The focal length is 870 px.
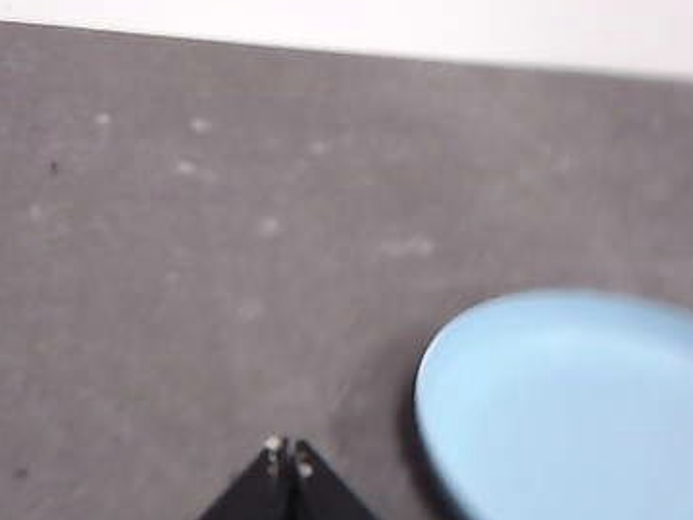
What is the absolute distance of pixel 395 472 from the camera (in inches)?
13.01

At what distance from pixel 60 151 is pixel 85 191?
55 mm

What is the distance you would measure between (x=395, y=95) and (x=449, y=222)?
8.65 inches

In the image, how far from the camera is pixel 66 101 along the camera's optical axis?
0.59 m

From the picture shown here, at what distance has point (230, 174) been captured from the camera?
53.9cm

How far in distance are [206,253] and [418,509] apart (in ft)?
0.63

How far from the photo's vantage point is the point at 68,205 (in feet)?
1.53

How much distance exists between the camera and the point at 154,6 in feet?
2.46

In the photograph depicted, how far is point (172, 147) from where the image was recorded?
559 millimetres

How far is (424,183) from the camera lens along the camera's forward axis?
1.906 ft

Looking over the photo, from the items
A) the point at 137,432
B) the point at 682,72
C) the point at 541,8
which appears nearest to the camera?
the point at 137,432

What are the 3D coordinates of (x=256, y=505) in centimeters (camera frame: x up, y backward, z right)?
(-3.0, -10.5, -1.1)

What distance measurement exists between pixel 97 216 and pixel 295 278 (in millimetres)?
113

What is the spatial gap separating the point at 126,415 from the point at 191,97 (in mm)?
361

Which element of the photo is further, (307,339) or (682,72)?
(682,72)

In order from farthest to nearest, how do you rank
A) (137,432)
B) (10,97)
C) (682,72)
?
(682,72) > (10,97) > (137,432)

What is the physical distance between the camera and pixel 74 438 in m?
0.31

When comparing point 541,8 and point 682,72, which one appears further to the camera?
point 682,72

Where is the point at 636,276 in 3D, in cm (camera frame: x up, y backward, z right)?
(-1.0, -51.7, 16.6)

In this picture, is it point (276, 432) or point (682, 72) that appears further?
point (682, 72)

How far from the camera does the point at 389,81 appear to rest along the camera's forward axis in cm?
75.4

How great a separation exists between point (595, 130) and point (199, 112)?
1.082 feet

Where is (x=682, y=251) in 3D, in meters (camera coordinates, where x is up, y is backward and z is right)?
(0.005, -0.561, 0.208)
